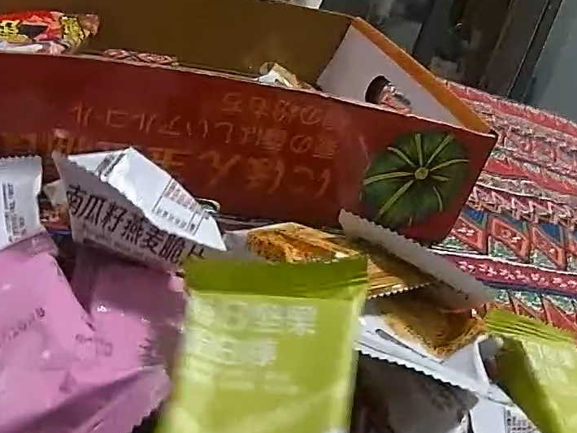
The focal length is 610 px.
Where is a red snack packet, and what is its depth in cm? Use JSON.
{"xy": [21, 31], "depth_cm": 36.1}
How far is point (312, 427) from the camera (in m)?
0.123
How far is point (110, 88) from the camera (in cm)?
23.3
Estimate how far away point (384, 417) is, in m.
0.190
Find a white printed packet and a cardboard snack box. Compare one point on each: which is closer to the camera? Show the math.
White printed packet: pixel (125, 207), depth ≈ 17.8 cm
Cardboard snack box: pixel (270, 152), depth ≈ 26.9 cm
Compare the depths: 17.8 < 26.9
Closer: white printed packet
